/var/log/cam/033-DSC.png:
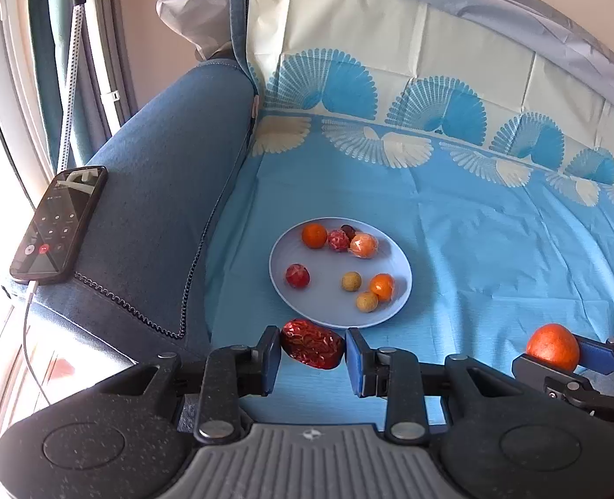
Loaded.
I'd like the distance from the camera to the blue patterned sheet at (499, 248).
52.3 centimetres
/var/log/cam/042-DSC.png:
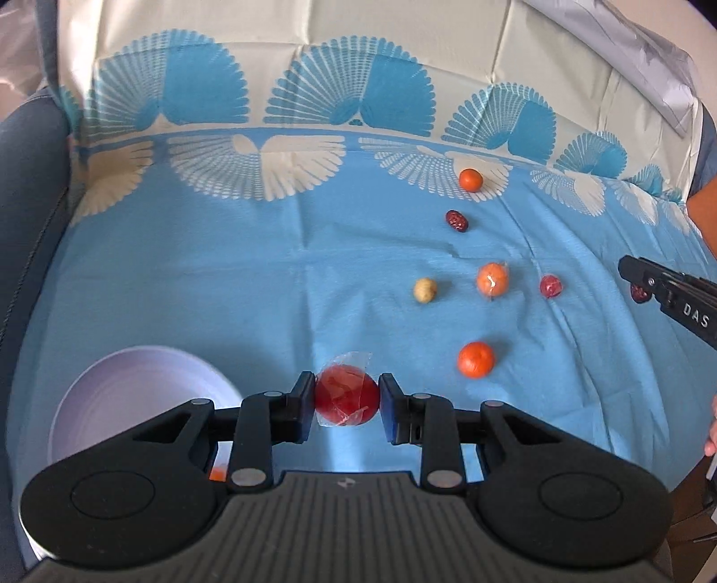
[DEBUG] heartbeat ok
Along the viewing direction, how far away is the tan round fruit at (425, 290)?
33.7 centimetres
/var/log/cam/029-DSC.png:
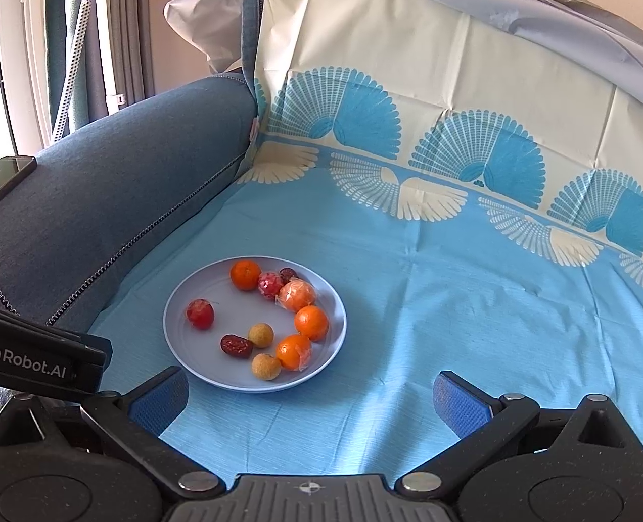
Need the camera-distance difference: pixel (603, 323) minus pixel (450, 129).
-19.7 centimetres
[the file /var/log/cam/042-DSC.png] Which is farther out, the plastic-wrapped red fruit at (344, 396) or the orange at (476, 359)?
the orange
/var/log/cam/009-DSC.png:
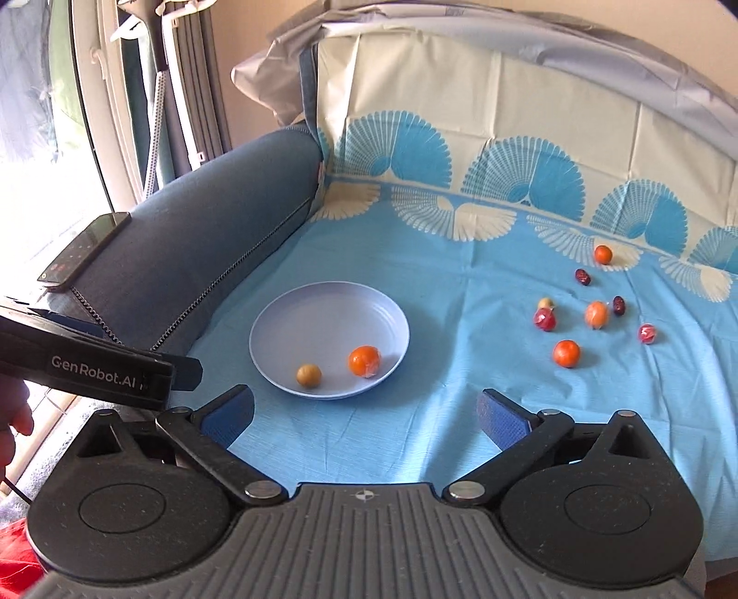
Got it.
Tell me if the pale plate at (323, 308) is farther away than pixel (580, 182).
no
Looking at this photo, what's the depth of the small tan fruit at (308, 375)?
37.4 centimetres
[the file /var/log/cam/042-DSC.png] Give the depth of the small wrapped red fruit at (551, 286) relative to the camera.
36.9 centimetres
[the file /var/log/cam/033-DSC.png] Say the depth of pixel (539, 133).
69.6 centimetres
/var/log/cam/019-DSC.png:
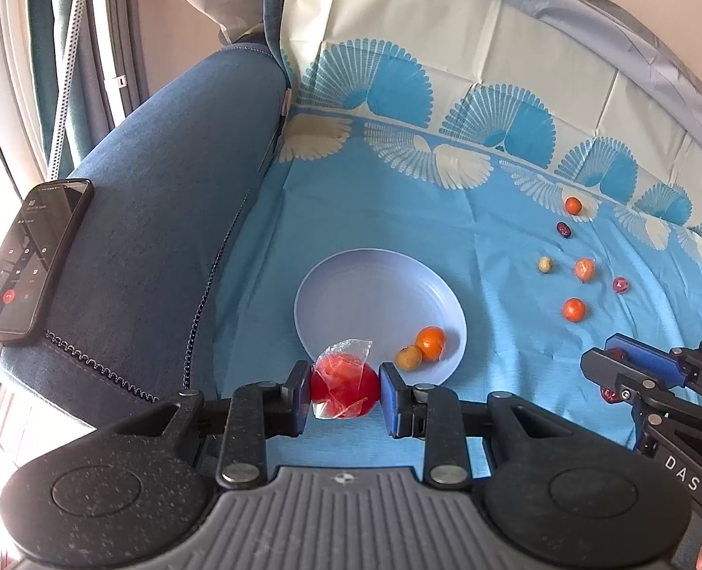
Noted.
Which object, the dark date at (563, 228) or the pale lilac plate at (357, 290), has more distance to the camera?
the dark date
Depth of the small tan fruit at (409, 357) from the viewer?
36.4 centimetres
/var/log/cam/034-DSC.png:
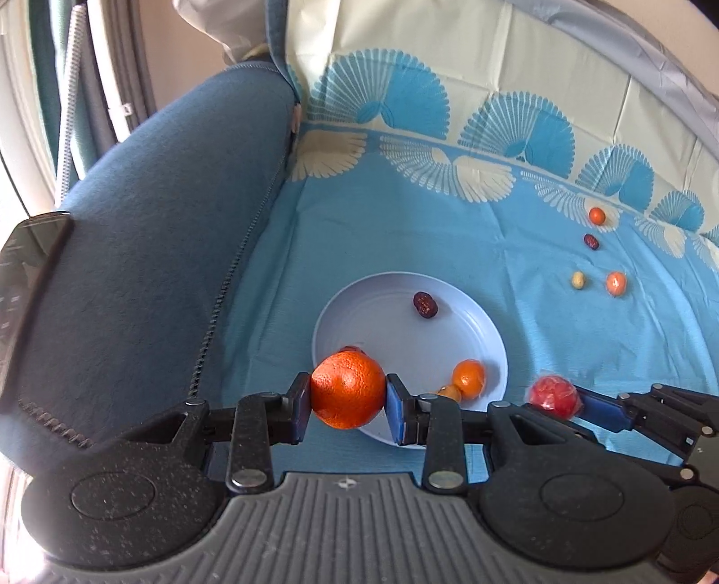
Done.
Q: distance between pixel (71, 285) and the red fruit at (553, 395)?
30.8 centimetres
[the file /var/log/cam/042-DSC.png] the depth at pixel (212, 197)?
39.1 centimetres
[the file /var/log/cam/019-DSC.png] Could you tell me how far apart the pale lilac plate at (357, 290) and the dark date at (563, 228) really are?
43.5 centimetres
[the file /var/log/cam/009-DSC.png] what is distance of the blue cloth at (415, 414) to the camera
35.9 centimetres
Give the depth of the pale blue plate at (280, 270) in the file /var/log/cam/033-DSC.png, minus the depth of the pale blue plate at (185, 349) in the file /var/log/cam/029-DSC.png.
7.3 centimetres
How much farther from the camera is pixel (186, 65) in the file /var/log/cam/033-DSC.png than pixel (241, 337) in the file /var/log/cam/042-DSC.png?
55.6 centimetres
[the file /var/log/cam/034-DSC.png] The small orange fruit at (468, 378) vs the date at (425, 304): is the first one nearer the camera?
yes
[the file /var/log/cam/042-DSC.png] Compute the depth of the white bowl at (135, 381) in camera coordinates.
24.3 centimetres
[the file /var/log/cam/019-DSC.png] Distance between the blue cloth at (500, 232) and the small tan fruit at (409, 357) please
31.6 centimetres
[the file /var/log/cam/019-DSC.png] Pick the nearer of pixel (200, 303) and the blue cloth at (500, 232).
pixel (200, 303)
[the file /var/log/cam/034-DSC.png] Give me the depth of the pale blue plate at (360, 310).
35.7 centimetres
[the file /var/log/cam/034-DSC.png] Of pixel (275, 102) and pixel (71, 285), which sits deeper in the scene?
pixel (275, 102)
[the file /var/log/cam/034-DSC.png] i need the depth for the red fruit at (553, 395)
15.6 centimetres
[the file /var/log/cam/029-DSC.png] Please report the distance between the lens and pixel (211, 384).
34.9 centimetres
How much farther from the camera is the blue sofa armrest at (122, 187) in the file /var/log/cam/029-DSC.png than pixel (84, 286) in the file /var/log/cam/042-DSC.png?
13.4 centimetres
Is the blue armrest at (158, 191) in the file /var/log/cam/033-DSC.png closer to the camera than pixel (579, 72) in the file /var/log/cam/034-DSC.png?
yes
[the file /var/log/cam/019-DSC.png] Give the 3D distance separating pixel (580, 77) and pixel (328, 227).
64.1 centimetres
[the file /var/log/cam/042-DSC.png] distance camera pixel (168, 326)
29.0 centimetres
